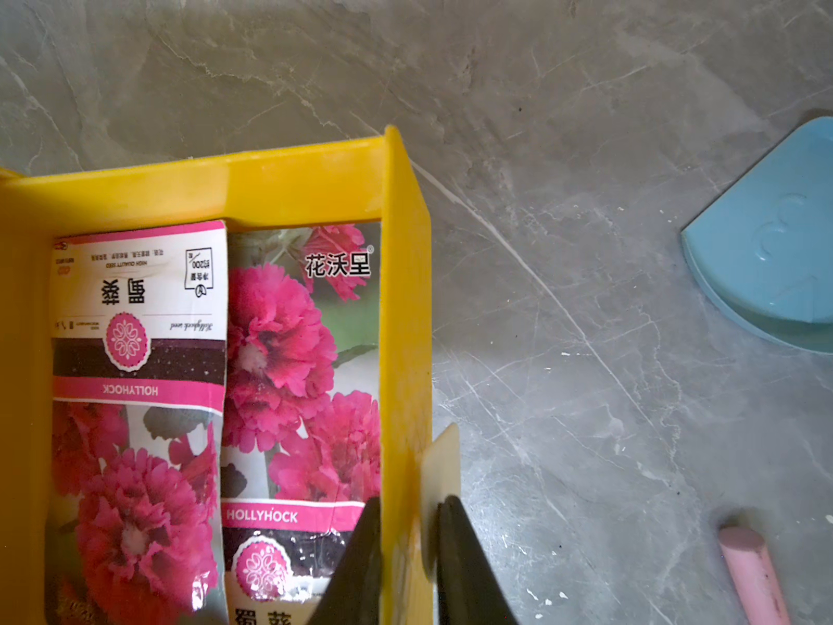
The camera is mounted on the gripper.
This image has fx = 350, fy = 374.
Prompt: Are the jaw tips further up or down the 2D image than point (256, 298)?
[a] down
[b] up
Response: [a]

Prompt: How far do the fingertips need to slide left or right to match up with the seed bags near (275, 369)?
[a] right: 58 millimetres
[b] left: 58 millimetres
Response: [b]

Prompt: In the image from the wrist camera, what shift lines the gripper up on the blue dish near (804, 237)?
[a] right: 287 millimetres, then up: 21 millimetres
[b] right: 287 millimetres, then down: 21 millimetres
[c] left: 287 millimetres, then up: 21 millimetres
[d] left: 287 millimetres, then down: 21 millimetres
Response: [a]

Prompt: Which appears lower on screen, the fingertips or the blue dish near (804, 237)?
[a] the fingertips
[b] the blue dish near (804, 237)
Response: [a]

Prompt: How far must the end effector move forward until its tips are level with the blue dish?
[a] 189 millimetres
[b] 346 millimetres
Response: [a]

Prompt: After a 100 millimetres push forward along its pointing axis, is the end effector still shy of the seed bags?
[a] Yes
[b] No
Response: [b]

